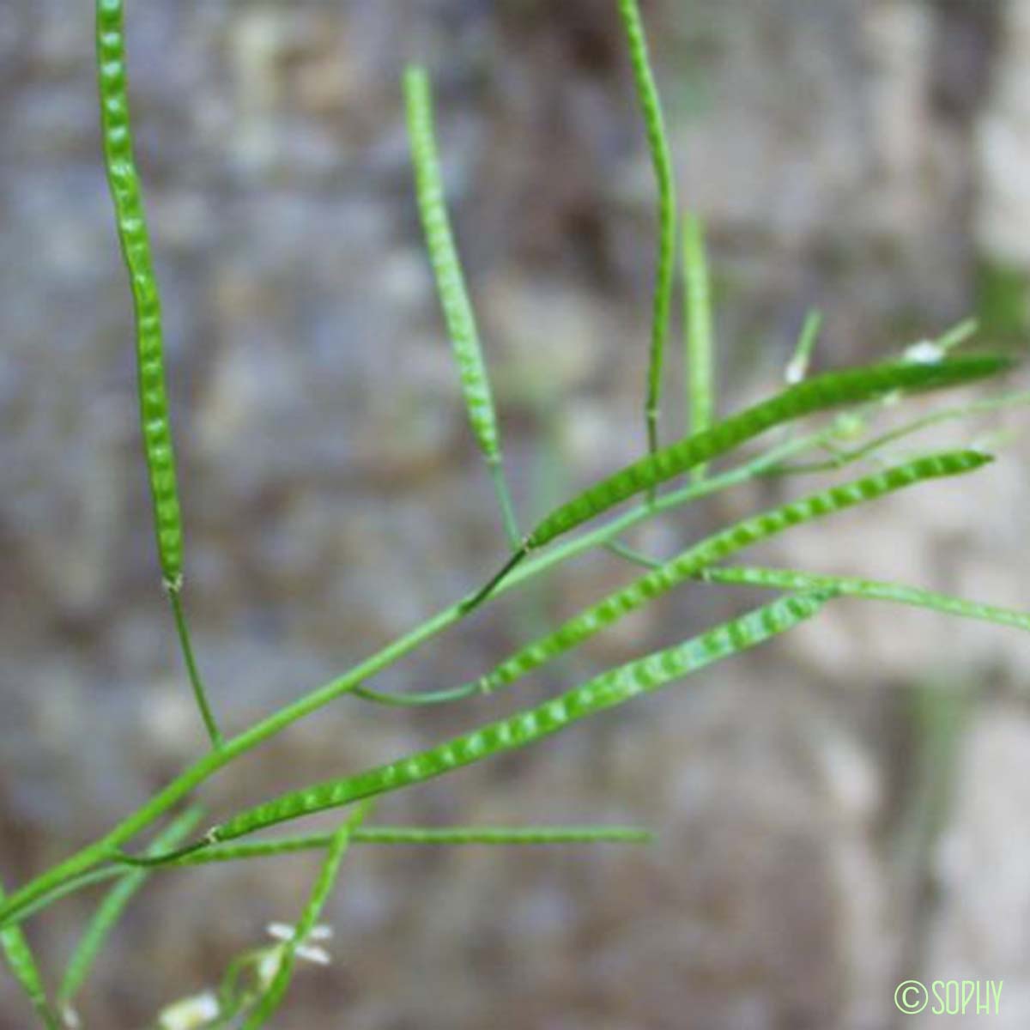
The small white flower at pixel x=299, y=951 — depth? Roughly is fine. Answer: approx. 0.15 metres
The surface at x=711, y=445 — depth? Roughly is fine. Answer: approx. 0.13 metres
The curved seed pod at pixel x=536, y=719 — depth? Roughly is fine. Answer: approx. 0.13 metres
